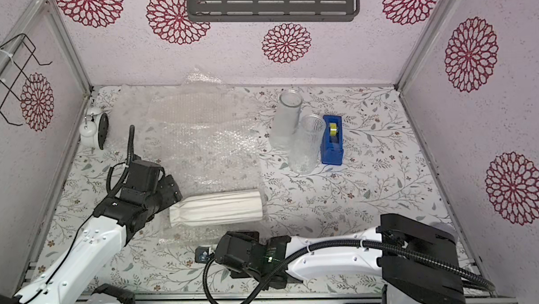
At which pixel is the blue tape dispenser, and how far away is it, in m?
(332, 151), 0.981 m
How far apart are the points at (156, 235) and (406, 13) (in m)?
1.018
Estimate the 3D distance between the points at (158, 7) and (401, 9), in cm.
76.4
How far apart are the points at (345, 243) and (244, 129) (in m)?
0.592
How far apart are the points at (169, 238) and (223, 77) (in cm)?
62.0
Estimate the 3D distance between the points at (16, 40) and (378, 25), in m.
1.060
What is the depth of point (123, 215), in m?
0.585
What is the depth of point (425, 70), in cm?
115.5
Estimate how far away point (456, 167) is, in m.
0.999
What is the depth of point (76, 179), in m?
0.996
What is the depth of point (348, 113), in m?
1.168
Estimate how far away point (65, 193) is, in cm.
96.6
